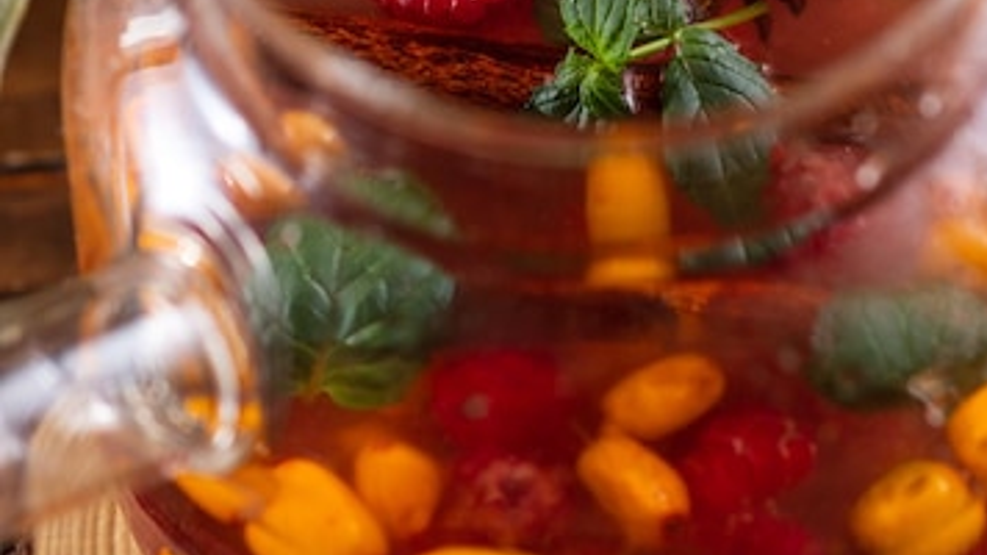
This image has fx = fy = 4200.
Is the mint leaf at column 353, row 309's width under 3.6 cm? Reply YES or NO.
YES
In this picture, how far from the camera is the mint leaf at column 353, row 309 in cm? Round it.
about 38 cm
Range to the green leaf sprig at column 688, row 76 in cm? Round it.
about 40 cm
